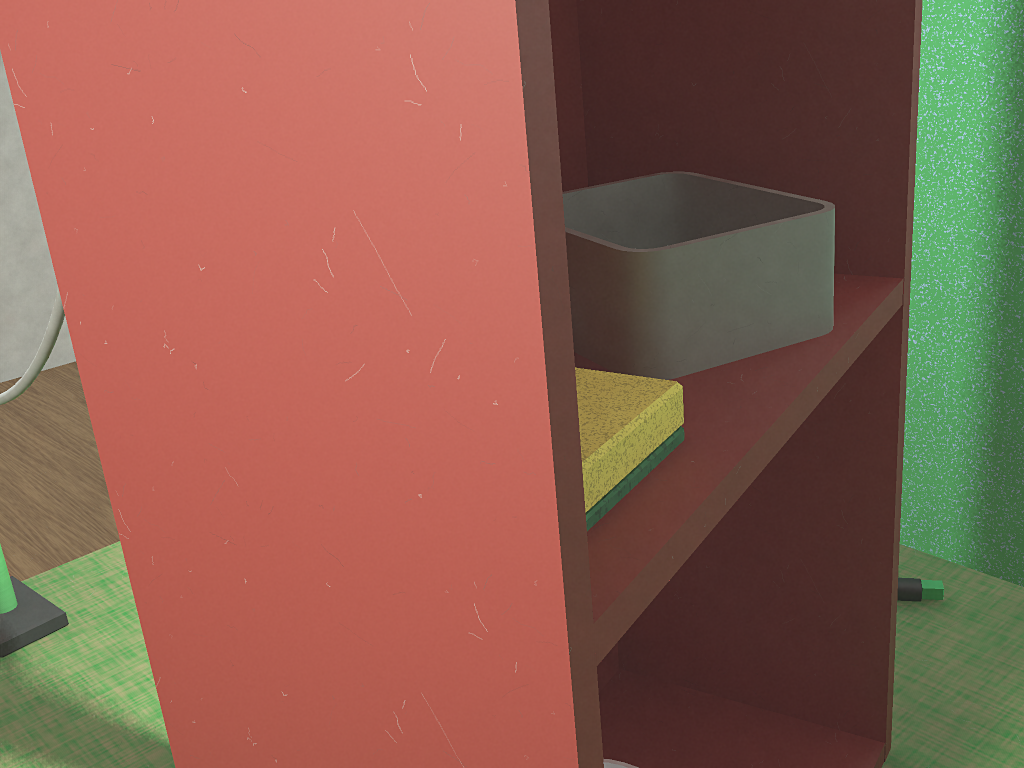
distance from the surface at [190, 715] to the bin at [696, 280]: 0.266 m
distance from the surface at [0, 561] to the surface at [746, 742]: 0.614 m
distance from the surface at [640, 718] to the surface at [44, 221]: 0.524 m
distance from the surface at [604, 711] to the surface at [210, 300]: 0.507 m
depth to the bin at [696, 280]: 0.479 m
